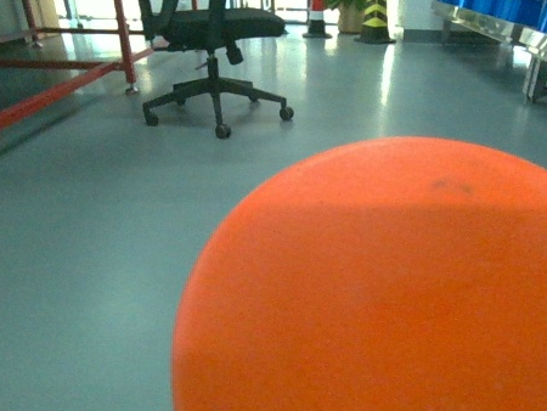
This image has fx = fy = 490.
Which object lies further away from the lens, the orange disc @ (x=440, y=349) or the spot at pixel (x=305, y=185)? Out of the orange disc @ (x=440, y=349) and the spot at pixel (x=305, y=185), the one further from the camera is the spot at pixel (x=305, y=185).
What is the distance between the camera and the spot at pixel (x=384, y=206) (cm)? Looking through the camera, the spot at pixel (x=384, y=206) is about 7.7 centimeters away.
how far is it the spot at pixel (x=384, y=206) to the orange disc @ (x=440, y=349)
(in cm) The vector from the spot at pixel (x=384, y=206) to the orange disc @ (x=440, y=349) has a length of 2.5 centimeters.
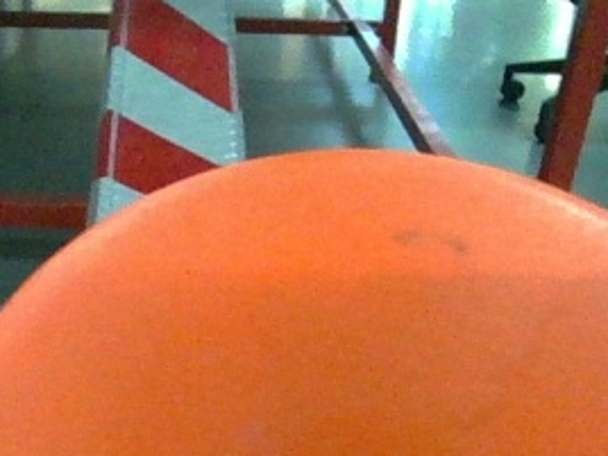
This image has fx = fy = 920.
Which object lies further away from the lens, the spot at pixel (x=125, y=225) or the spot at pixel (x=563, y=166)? Out of the spot at pixel (x=125, y=225) and the spot at pixel (x=563, y=166), the one further from the camera is the spot at pixel (x=563, y=166).
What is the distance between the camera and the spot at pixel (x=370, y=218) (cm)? Looking through the camera, the spot at pixel (x=370, y=218) is about 8.9 centimeters away.
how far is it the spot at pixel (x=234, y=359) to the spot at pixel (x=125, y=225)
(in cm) The vector from the spot at pixel (x=234, y=359) to the spot at pixel (x=125, y=225) has a length of 2.2 centimeters.
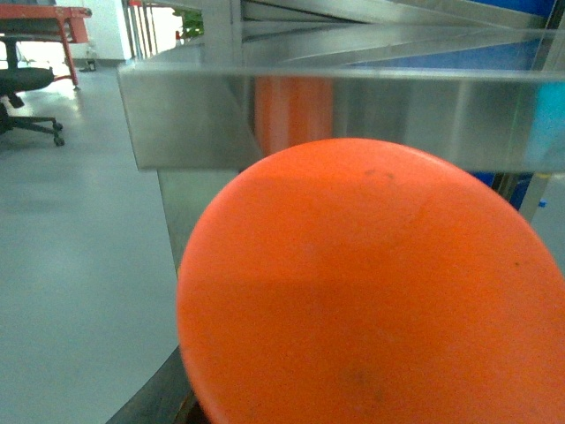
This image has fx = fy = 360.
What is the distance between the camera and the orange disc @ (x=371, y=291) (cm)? Looking through the camera, the orange disc @ (x=371, y=291) is about 6.2 centimeters away.
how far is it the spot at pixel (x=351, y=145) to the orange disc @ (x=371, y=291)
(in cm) The vector from the spot at pixel (x=351, y=145) to the orange disc @ (x=371, y=291) has a length of 3.6 centimeters.
